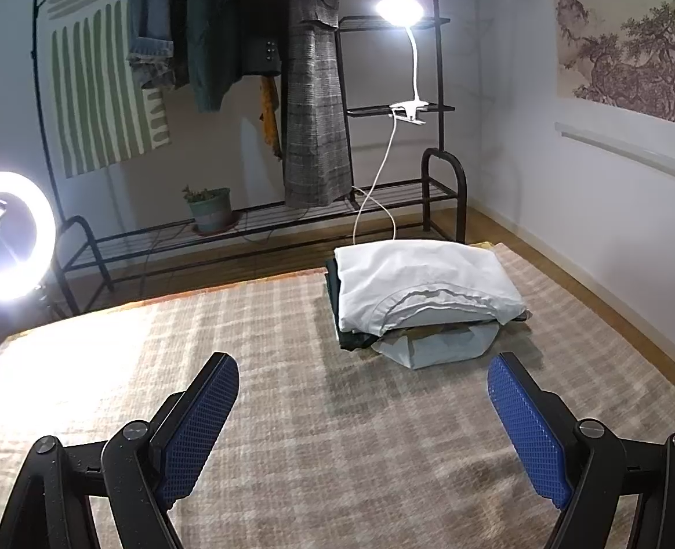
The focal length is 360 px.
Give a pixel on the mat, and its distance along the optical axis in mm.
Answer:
[312,454], 323 mm

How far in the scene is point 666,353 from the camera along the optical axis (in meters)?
0.65

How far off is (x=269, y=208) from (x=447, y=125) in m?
0.87

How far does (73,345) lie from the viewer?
0.51 metres

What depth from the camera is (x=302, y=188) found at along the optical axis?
2.982ft

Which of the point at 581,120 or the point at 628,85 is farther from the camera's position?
the point at 581,120

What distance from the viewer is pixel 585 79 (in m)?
0.74

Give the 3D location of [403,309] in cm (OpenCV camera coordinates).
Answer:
(7.8, 4.1, 41.9)

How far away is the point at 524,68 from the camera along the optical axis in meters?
1.01

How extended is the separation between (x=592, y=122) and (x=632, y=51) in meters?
0.28

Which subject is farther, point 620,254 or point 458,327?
point 620,254

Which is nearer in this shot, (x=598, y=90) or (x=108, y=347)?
(x=108, y=347)

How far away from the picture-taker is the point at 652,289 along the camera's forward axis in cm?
69.4

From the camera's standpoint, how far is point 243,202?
150.2 cm

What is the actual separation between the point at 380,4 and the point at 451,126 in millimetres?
890

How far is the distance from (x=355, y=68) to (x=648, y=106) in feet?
3.61

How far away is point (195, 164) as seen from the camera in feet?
4.52

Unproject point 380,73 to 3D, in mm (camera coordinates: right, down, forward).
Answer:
(167, -832, 1307)
